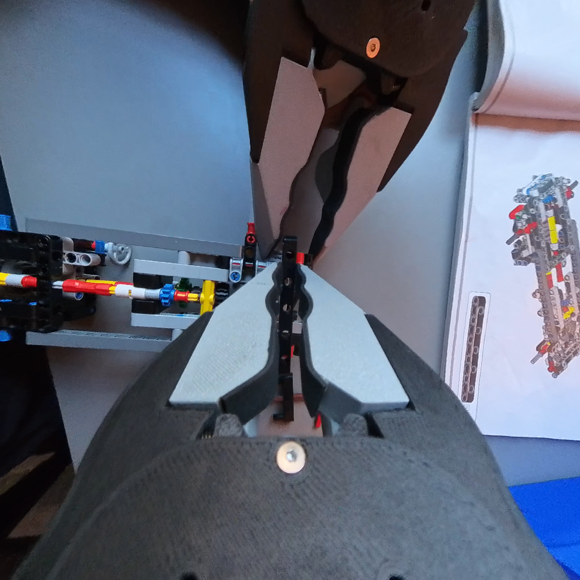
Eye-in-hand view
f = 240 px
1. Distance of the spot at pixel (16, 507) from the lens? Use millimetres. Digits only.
315
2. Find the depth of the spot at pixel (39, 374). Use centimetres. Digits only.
19.7
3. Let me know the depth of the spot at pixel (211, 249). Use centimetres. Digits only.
15.0
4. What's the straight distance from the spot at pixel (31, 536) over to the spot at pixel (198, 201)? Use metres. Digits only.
0.368
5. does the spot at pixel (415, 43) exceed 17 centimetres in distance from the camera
no
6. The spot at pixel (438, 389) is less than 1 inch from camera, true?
no
